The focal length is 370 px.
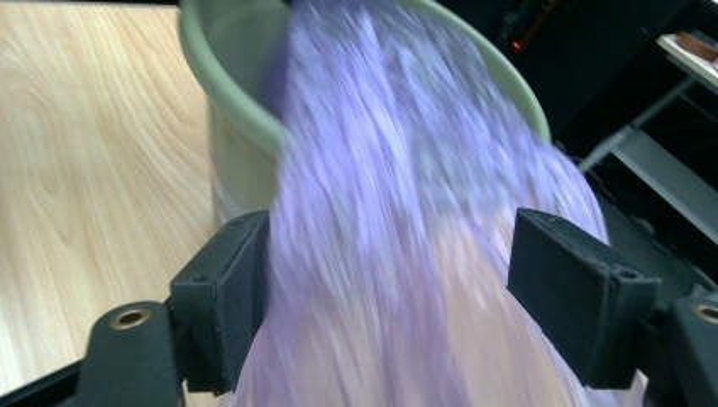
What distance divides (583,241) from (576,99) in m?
1.736

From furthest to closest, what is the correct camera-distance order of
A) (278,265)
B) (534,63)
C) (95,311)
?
(534,63) → (95,311) → (278,265)

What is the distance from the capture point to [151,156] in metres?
0.344

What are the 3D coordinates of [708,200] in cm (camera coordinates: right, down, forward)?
(144.8, -1.1, 151.3)

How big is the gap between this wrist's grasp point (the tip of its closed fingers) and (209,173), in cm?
28.8

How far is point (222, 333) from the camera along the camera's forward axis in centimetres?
6.4

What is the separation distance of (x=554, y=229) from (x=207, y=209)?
12.11 inches

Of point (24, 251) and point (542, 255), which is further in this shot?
point (24, 251)

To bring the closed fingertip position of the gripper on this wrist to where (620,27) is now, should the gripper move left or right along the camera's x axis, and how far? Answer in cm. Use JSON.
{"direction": "right", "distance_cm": 96.5}

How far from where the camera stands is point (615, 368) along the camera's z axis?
6.6cm

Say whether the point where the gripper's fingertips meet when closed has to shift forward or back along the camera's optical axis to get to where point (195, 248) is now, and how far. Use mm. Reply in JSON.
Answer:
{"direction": "forward", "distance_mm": 194}

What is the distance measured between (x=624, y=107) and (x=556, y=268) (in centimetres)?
193.7

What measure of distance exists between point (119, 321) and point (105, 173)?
317mm

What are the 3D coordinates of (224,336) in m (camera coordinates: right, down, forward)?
(-0.023, 0.023, 0.064)

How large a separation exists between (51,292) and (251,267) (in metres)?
0.259

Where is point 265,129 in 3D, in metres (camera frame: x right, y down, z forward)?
(-0.034, -0.027, 0.134)

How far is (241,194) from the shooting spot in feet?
0.659

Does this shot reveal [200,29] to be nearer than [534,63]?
Yes

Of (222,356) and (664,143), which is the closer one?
(222,356)

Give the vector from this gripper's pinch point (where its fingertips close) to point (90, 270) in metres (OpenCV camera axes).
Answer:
(-0.205, 0.042, 0.155)

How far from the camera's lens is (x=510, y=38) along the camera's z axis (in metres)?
1.813

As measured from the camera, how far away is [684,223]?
172.4cm

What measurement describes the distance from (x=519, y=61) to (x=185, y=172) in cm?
195.0

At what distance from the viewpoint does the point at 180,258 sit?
29.7cm

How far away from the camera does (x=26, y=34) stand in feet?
1.249

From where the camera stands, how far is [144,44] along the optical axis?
43.2 cm

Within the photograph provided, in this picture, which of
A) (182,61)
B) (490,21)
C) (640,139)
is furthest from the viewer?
(640,139)
